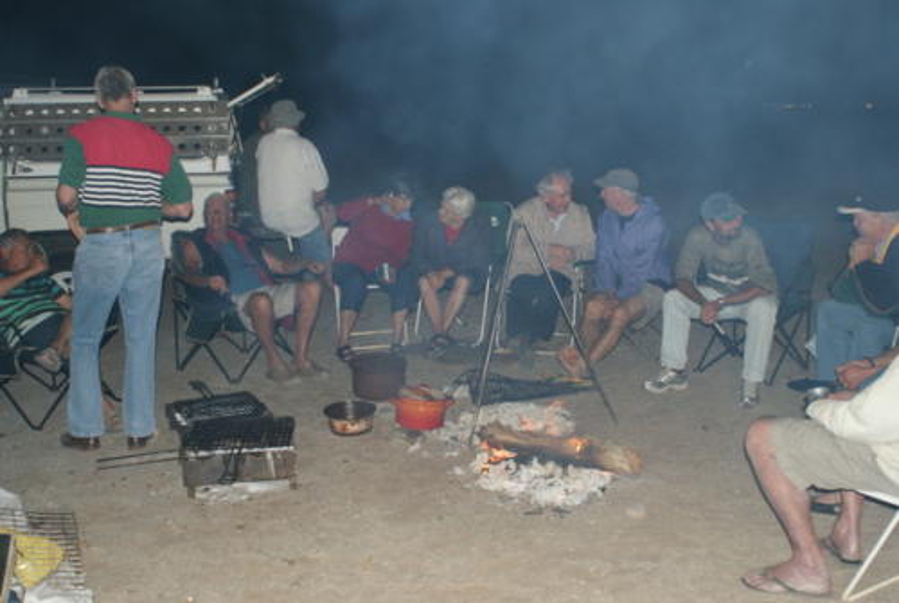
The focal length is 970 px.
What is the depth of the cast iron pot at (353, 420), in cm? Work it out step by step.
Edge pixels: (323, 412), (375, 412)
True size ≈ 26.6 cm
Apparent size = 375 − 323 = 52 px
Depth = focal length × true size ÷ apparent size = 970 × 26.6 ÷ 52 = 496.2 cm
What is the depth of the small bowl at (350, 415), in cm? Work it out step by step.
Edge pixels: (323, 412), (375, 412)
True size ≈ 26.6 cm
Apparent size = 375 − 323 = 52 px
Depth = focal length × true size ÷ apparent size = 970 × 26.6 ÷ 52 = 496.2 cm
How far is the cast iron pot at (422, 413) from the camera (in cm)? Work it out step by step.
Edge pixels: (393, 401), (451, 404)
True size ≈ 30.2 cm
Apparent size = √((451 − 393)² + (404 − 401)²) = 58 px
Depth = focal length × true size ÷ apparent size = 970 × 30.2 ÷ 58 = 505.1 cm
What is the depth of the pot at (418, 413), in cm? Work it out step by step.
Edge pixels: (393, 403), (450, 406)
True size ≈ 29.5 cm
Apparent size = √((450 − 393)² + (406 − 403)²) = 57 px
Depth = focal length × true size ÷ apparent size = 970 × 29.5 ÷ 57 = 502.0 cm
